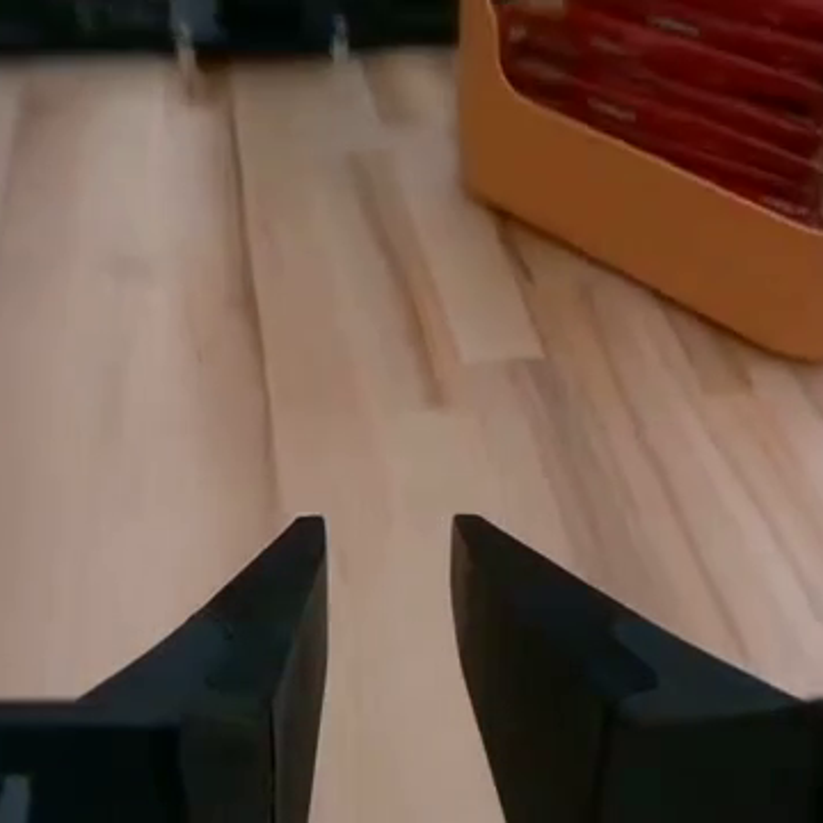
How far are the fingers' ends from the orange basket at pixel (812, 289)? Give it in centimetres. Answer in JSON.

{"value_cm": 30.2}

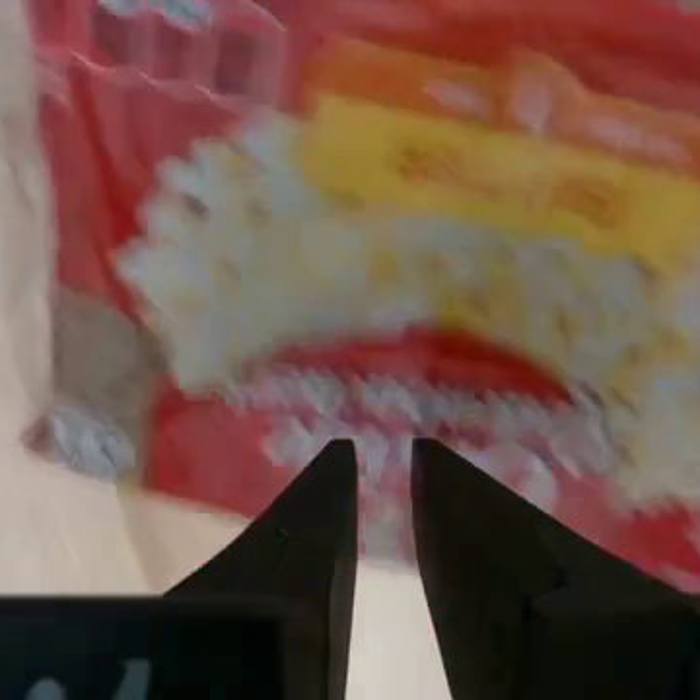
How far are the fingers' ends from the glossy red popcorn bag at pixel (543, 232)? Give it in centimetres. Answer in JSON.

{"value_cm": 4.9}

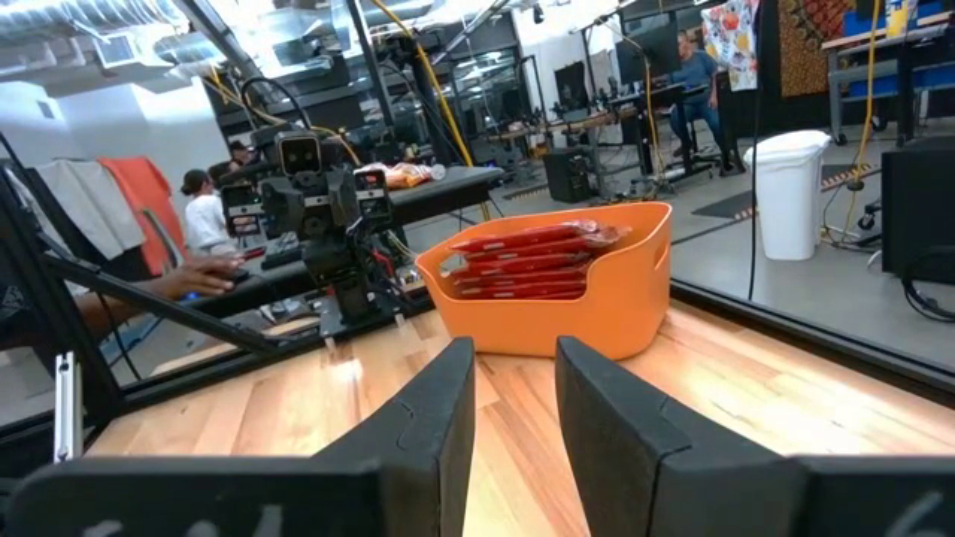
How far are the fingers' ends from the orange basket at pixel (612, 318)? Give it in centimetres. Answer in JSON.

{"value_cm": 36.8}

